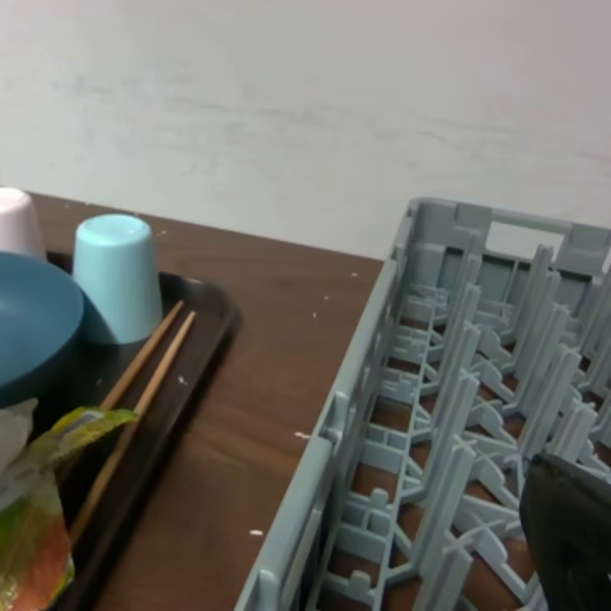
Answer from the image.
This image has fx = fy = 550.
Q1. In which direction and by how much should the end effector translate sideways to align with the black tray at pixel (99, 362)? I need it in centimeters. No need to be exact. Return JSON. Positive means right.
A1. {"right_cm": -11}

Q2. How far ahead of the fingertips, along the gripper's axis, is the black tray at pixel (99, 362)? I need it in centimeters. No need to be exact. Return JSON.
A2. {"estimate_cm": 28}

